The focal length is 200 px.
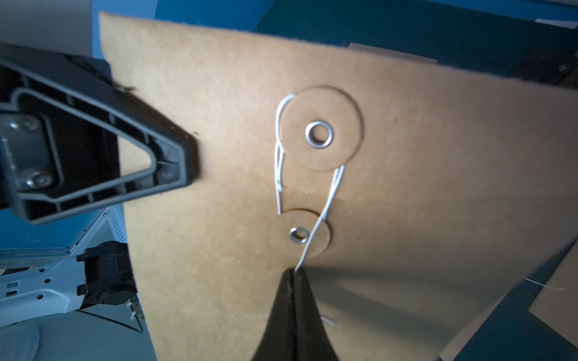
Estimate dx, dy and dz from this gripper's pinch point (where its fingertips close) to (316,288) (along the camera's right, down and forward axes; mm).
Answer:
(11, -1, -6)

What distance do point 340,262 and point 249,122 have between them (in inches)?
2.40

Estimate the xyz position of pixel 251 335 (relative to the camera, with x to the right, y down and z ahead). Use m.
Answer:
(-0.020, 0.084, 0.110)

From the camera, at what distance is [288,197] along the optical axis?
7.5 cm

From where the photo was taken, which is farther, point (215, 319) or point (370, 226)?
point (215, 319)

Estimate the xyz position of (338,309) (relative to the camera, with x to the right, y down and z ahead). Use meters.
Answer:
(0.022, 0.059, 0.091)

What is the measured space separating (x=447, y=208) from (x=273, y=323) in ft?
0.217

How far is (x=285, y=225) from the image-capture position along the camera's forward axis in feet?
0.261

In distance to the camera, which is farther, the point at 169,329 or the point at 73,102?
the point at 169,329

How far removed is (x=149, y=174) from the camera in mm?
81

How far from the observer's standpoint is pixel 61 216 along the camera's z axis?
91 millimetres

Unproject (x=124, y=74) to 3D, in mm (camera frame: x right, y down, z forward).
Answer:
(-62, -33, 76)

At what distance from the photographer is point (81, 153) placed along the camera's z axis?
9.0cm

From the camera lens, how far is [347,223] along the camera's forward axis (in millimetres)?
73

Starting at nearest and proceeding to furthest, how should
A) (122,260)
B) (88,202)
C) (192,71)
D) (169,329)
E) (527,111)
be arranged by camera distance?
(527,111)
(192,71)
(88,202)
(169,329)
(122,260)

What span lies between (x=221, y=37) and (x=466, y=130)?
2.99 inches

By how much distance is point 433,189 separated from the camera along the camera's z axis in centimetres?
6.1

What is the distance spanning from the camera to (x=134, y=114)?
75 mm

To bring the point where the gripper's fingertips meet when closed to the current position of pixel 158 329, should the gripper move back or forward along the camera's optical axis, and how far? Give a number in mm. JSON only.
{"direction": "forward", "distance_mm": 25}

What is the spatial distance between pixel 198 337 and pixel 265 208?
9.7 centimetres

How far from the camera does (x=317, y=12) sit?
52.3cm

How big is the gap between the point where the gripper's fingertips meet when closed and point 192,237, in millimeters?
51

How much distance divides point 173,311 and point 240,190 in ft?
0.285

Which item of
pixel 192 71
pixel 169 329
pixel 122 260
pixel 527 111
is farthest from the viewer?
pixel 122 260

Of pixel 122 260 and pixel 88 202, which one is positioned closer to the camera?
pixel 88 202

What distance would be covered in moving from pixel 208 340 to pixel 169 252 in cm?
5.9

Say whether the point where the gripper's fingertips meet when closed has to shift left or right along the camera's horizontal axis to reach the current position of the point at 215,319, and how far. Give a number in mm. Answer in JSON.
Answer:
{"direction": "left", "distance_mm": 41}
